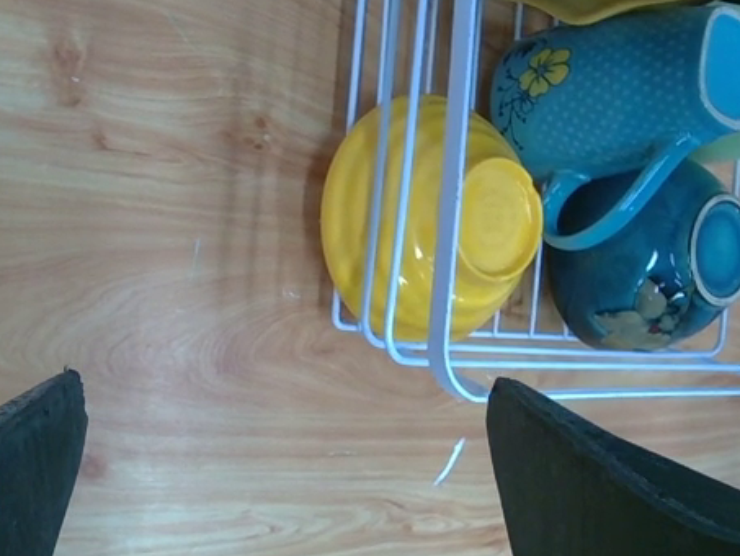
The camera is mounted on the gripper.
Determine the axial distance between the fingertips and the blue mug @ [623, 90]. (in centimeters) Reply in plain English.
Answer: For the fingertips to be even with the blue mug @ [623, 90], the arm must advance 20 cm.
how far ahead along the gripper direction is the yellow bowl @ [502, 213]
(in centimeters) Reply in plain English.
Answer: Ignoring sideways offset, the yellow bowl @ [502, 213] is ahead of the fingertips along the gripper's axis by 15 cm.
right of the claw: the blue mug @ [623, 90]? Write 1 for yes and 0 for no.
Answer: 1
quick check: the yellow bowl @ [502, 213] left or right of the tool tip
Reply in plain English.
Answer: With respect to the fingers, the yellow bowl @ [502, 213] is located on the right.
